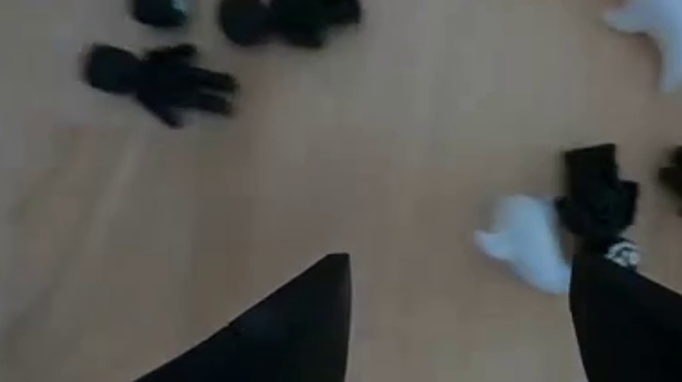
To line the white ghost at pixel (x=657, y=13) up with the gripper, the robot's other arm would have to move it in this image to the left.
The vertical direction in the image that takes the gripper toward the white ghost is up.
